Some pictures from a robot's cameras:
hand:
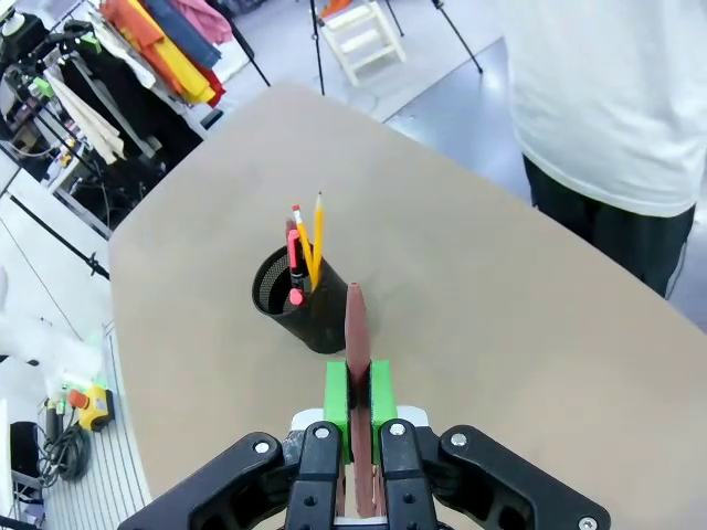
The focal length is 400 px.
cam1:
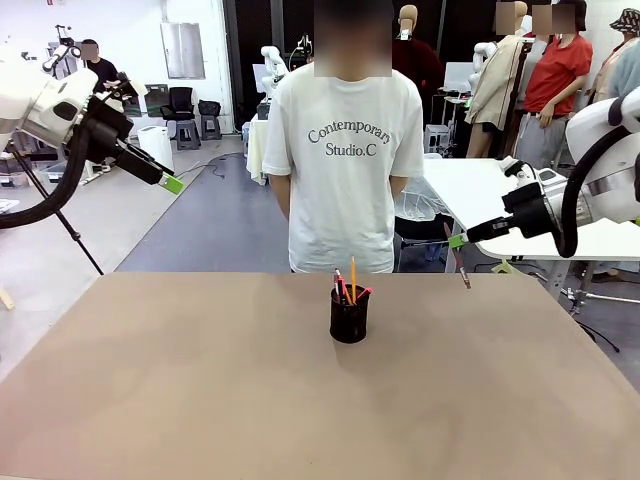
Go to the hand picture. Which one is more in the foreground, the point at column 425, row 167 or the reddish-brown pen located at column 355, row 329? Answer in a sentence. Weighing the point at column 425, row 167 against the reddish-brown pen located at column 355, row 329 for camera distance, the nearer is the reddish-brown pen located at column 355, row 329.
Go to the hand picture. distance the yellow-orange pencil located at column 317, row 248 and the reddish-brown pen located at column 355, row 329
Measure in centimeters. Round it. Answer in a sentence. A straight line from the yellow-orange pencil located at column 317, row 248 to the reddish-brown pen located at column 355, row 329 would be 23 cm long.
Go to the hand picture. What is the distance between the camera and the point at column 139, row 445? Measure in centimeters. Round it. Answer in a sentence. The range from the camera to the point at column 139, row 445 is 49 cm.
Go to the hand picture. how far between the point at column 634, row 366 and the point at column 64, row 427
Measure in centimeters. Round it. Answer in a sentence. Going straight from the point at column 634, row 366 to the point at column 64, row 427 covers 112 cm.
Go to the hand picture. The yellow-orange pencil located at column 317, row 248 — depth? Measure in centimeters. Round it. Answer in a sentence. Along the camera's viewing axis, the yellow-orange pencil located at column 317, row 248 is 37 cm out.
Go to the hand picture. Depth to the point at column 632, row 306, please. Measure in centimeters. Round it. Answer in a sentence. The point at column 632, row 306 has a depth from the camera of 31 cm.
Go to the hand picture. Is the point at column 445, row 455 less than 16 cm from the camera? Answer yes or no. yes
